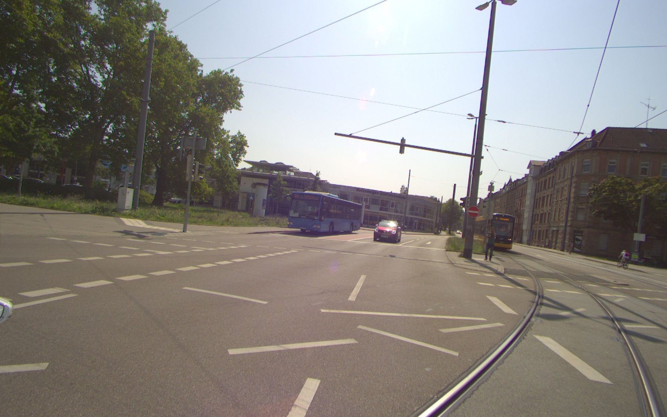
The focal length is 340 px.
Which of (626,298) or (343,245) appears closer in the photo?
(626,298)

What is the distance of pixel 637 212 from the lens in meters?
41.6

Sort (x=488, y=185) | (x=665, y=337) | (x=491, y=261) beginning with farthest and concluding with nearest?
1. (x=488, y=185)
2. (x=491, y=261)
3. (x=665, y=337)

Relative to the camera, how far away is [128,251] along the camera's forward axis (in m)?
8.55

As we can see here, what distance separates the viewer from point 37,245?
310 inches

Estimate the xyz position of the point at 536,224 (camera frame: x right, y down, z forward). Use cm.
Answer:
(4249, 138, 7227)

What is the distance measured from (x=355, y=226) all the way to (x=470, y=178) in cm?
1599

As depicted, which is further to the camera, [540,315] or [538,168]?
[538,168]

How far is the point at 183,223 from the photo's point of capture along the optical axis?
61.6 feet

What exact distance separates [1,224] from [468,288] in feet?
45.3

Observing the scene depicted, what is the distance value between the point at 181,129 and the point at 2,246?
3295cm

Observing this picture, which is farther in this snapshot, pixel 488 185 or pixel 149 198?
pixel 149 198

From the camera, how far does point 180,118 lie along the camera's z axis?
35.5 metres

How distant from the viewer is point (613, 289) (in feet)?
42.2

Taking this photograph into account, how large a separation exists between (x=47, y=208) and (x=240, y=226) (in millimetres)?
9871

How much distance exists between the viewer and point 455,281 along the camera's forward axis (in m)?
9.81

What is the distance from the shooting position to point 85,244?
8983 mm

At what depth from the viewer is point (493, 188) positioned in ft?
77.8

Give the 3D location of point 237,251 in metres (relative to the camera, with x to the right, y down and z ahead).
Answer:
(-3.13, 1.04, 10.93)

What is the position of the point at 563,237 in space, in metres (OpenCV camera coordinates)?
(35.54, 2.98, 53.18)

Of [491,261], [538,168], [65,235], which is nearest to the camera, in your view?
[65,235]

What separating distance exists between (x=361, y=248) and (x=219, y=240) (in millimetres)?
7229

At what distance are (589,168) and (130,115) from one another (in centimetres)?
6407
